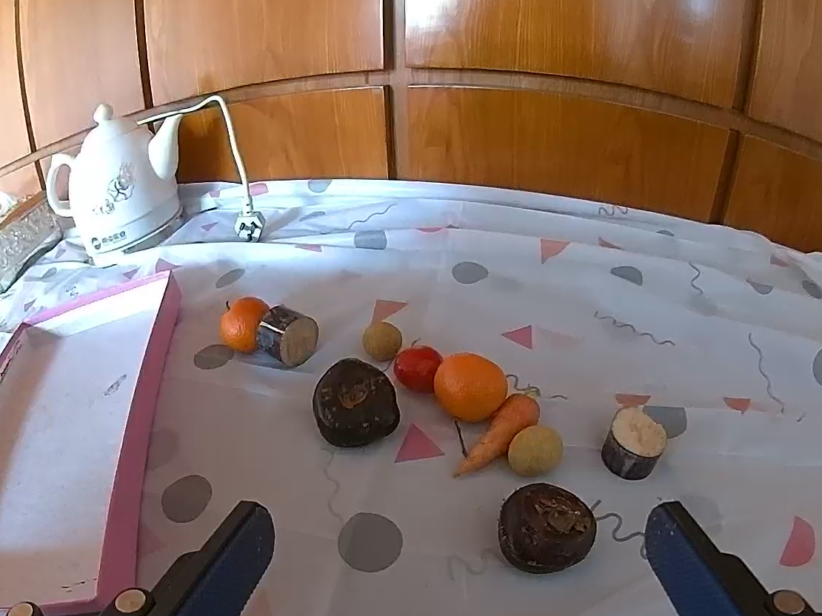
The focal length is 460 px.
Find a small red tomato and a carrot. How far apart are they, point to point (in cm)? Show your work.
Small red tomato: at (417, 365), depth ≈ 27.0 cm
Carrot: at (520, 409), depth ≈ 24.7 cm
Gap across the image ≈ 6.3 cm
Depth gap = 27.0 − 24.7 = 2.3 cm
Total distance = √(gap across the image² + depth gap²) = √(6.3² + 2.3²) = 6.7 cm
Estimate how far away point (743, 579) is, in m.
0.069
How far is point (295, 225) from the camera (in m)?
0.468
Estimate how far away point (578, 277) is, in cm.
37.8
